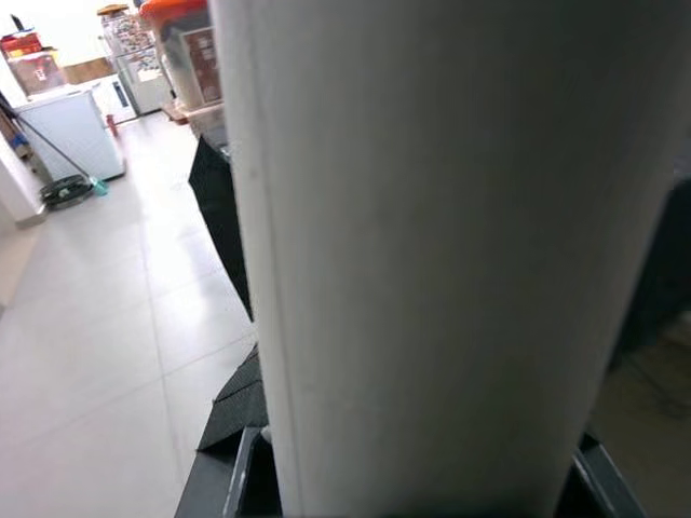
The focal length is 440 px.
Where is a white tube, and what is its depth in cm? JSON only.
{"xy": [451, 166], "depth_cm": 4.4}
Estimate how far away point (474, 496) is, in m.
0.067
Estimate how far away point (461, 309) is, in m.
0.051
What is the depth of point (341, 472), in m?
0.065
